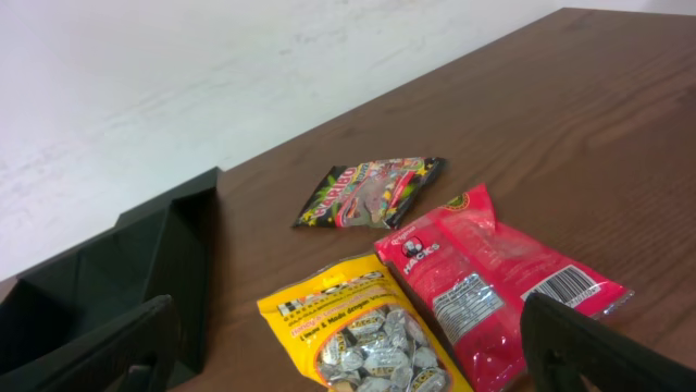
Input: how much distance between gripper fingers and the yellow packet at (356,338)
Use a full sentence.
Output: The distance separating the yellow packet at (356,338) from the fingertips is 15.0 cm.
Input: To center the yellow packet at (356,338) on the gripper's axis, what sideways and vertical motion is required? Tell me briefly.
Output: The gripper should go 0.7 cm right and 11.1 cm down.
